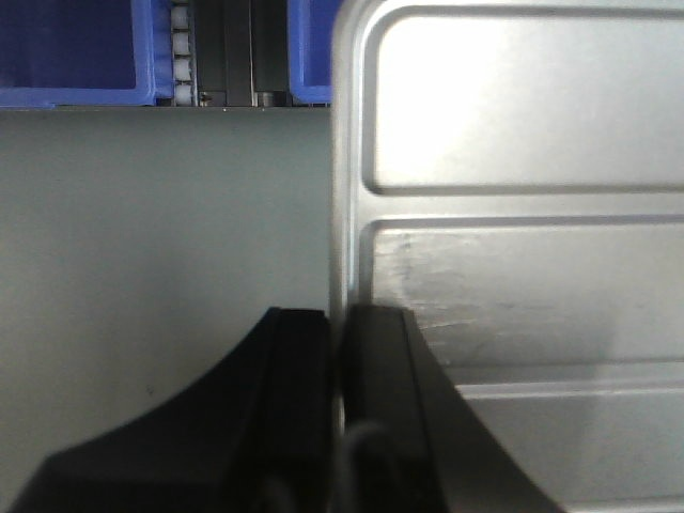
camera range to the tray at <513, 161> (inches) = 4.7
deeper of the surface at <526, 262> and the surface at <233, 364> = surface at <526, 262>
range to the surface at <381, 361> (inches) = 3.6
viewer distance to the surface at <622, 292> (inches) = 5.0
measured depth of the surface at <656, 309> (inches) = 5.1
camera range to the surface at <97, 459> (inches) = 2.4
